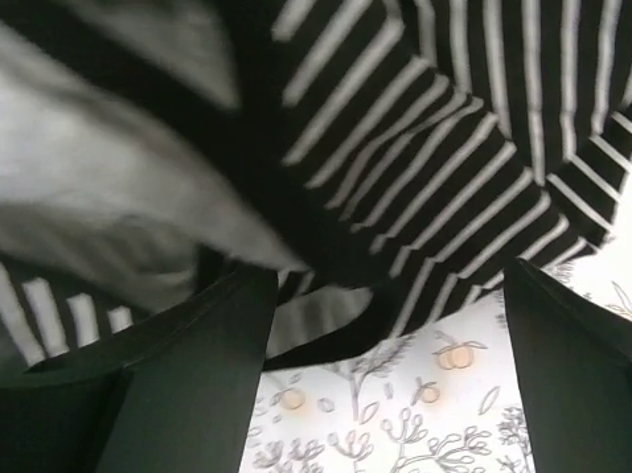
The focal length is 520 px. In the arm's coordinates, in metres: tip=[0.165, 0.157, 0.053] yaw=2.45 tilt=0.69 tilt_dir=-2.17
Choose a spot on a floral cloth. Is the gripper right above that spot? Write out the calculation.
Floral cloth: at (411, 428)
Going straight down, the gripper lands at: (398, 235)
Gap right in the image ≈ 0.005 m
Gap up in the image ≈ -0.080 m
Image right, in the arm's axes = (cos(yaw), sin(yaw)) = (cos(2.45), sin(2.45)) = (-0.770, 0.638)
Image up, in the arm's axes = (-sin(yaw), cos(yaw)) = (-0.638, -0.770)
Move = gap right × image right + gap up × image up = 0.005 × (-0.770, 0.638) + (-0.080) × (-0.638, -0.770) = (0.047, 0.065) m
New position = tip + move = (0.165, 0.157) + (0.047, 0.065) = (0.212, 0.222) m
Distance to move = √(0.047² + 0.065²) = 0.080 m
Lined up (within 0.02 m)? 0.080 ≥ 0.02, so no
